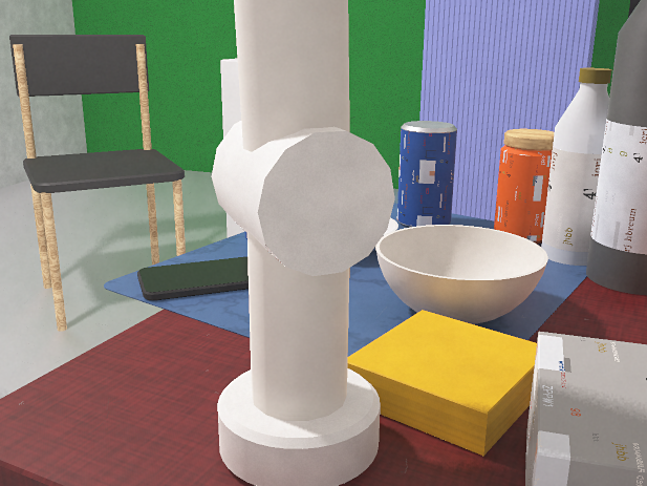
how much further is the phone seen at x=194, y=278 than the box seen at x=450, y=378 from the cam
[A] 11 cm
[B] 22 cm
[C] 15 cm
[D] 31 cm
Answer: B
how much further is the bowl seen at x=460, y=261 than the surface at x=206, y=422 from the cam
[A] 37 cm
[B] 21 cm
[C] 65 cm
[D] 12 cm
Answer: B
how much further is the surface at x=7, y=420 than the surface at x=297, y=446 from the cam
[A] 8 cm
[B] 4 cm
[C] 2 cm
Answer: A
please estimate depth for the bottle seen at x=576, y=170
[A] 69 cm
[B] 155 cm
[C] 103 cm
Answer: A
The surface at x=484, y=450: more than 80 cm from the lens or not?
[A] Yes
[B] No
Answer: B
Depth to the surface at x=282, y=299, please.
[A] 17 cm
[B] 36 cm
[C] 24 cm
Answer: B
